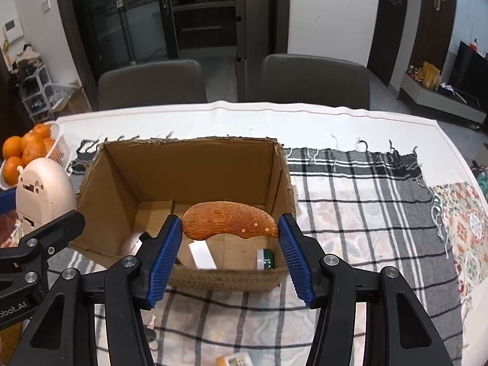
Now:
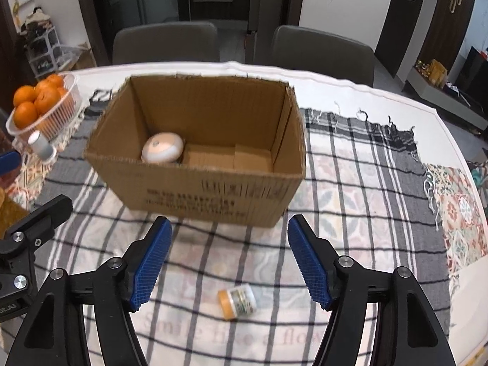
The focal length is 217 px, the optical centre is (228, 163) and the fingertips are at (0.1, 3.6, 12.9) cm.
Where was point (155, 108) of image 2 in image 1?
[136, 172]
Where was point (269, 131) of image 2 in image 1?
[261, 187]
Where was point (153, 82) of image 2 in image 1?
[128, 149]
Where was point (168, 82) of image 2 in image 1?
[144, 148]
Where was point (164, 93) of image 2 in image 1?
[142, 157]
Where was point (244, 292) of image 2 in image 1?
[242, 360]
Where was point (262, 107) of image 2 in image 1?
[249, 165]
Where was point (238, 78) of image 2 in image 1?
[219, 138]
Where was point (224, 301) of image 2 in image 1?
out of view
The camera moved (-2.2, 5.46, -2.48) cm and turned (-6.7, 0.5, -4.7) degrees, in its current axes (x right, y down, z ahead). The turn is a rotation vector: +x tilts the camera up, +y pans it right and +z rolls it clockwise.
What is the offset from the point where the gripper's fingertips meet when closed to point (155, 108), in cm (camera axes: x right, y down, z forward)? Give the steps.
Same point in image 1: (136, 172)
Lens distortion: too large to triangulate
Estimated depth ≈ 32.2 cm
Right of the camera ≈ -11.6 cm
Down from the camera ≈ -8.7 cm
From the fingertips = (right, down, depth) - fingertips = (-11.6, -8.7, 32.2) - (0.1, 3.6, 12.9) = (-11.7, -12.3, 19.3) cm
Would closing now pinch that exact spot? no
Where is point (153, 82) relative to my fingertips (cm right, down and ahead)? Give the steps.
Same point in image 1: (128, 149)
Lens distortion: too large to triangulate
Estimated depth ≈ 28.3 cm
Right of the camera ≈ -10.9 cm
Down from the camera ≈ -11.5 cm
From the fingertips = (right, down, depth) - fingertips = (-10.9, -11.5, 28.3) - (0.1, 3.6, 12.9) = (-11.0, -15.1, 15.4) cm
Would closing now pinch that exact spot? no
